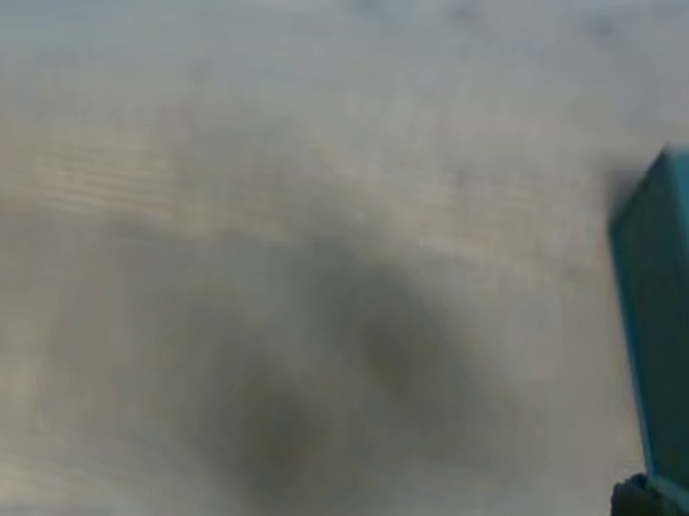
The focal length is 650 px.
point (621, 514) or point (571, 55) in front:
Point (621, 514).
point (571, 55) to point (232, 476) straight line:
41.2cm.
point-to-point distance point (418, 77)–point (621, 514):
45.2cm.
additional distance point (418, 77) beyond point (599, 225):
6.7cm.
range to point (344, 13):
54.9cm.
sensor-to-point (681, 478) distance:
32.7cm.
